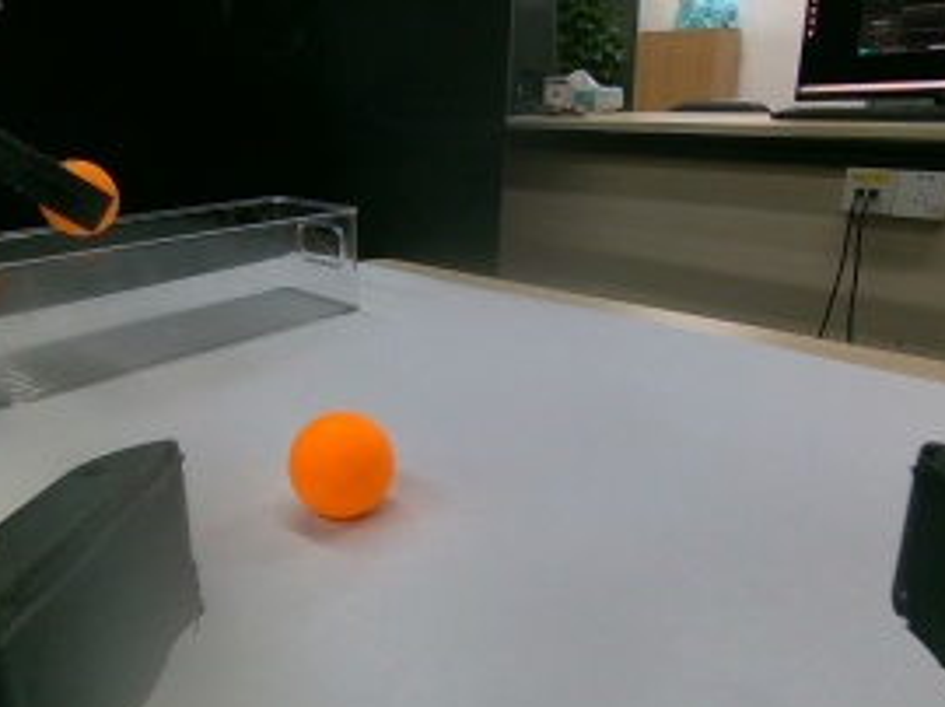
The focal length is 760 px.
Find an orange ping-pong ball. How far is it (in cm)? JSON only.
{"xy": [341, 460], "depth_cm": 27.1}
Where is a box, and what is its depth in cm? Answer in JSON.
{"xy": [61, 309], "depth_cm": 39.6}
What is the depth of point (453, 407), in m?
0.385
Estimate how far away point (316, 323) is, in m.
0.519
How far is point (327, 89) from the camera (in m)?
1.017
